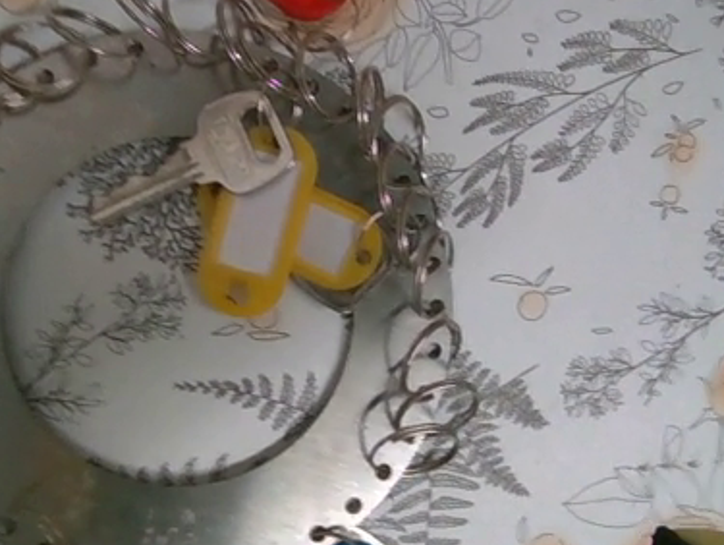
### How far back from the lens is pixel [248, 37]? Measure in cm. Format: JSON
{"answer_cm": 19.7}

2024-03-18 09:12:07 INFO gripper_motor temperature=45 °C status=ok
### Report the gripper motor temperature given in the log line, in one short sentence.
The gripper motor temperature is 45 °C.

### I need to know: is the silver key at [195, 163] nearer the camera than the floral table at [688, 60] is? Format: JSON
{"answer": true}

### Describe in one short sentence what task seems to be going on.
A key with yellow tags seems to be being handled near a metal ring holder.

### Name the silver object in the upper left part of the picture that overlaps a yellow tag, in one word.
Key

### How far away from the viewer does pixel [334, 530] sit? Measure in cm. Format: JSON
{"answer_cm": 18.9}

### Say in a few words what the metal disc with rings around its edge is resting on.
A floral-patterned surface

